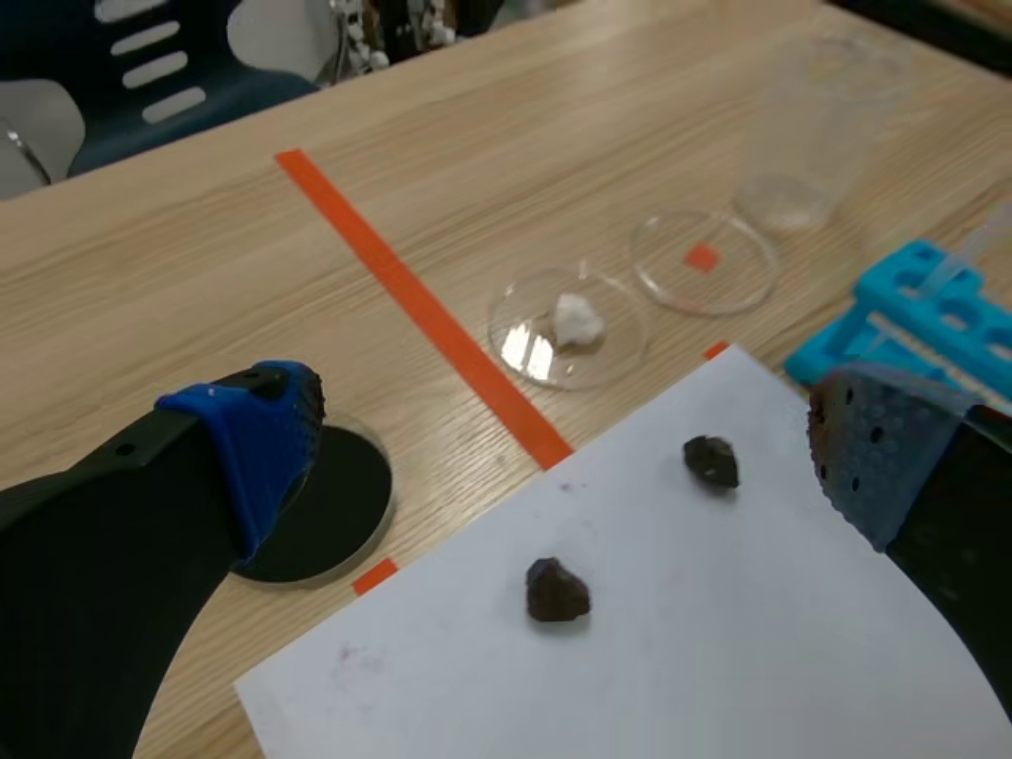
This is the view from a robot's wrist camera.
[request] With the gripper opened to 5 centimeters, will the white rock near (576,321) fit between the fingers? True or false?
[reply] True.
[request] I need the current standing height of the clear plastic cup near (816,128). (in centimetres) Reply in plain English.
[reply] As it sits, the clear plastic cup near (816,128) is 9.5 centimeters tall.
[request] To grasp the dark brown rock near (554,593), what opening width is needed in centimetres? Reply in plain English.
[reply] The dark brown rock near (554,593) is approximately 2.4 centimeters in width.
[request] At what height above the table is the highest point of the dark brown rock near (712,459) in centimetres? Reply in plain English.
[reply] The top of the dark brown rock near (712,459) is 2.2 centimeters above the table.
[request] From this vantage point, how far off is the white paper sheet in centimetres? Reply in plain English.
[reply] As far as I can tell, the white paper sheet is 26.2 centimeters from the camera.
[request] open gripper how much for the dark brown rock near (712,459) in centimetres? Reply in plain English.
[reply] To grasp the dark brown rock near (712,459), the gripper must open about 2.3 centimeters.
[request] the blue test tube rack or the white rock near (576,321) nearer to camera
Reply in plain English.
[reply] Of the blue test tube rack and the white rock near (576,321), the shallower in depth is the blue test tube rack.
